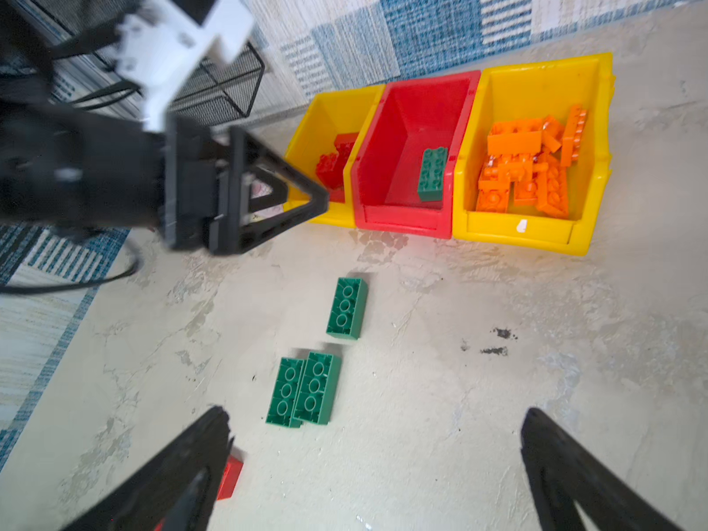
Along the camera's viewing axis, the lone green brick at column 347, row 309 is 33.8 cm out.
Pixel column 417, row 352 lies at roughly 30.6 cm from the camera.
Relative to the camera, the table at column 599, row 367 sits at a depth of 23.4 cm.
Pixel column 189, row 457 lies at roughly 8.0 cm from the camera.
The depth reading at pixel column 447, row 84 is 34.6 cm.
